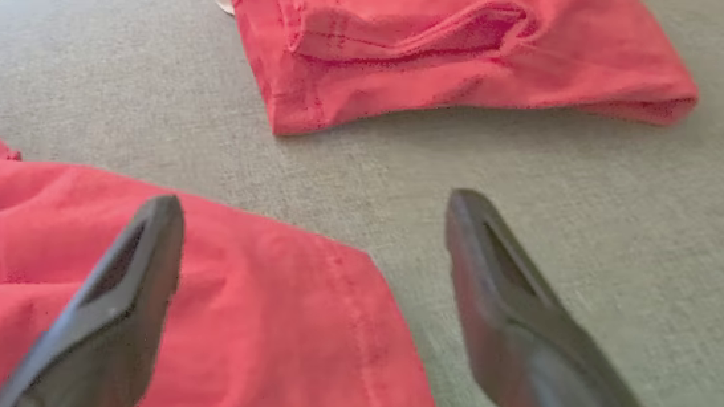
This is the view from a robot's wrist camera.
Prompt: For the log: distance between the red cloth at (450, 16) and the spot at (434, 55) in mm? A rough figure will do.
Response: About 17 millimetres apart.

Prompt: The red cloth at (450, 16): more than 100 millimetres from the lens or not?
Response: Yes

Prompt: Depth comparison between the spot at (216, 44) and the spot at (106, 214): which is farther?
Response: The spot at (216, 44) is further away.

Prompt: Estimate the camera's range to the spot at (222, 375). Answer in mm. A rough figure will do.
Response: Around 156 millimetres.

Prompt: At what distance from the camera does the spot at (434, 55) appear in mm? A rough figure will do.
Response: It's about 242 millimetres away.

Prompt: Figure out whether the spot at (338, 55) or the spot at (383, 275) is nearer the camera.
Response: I'd say the spot at (383, 275).

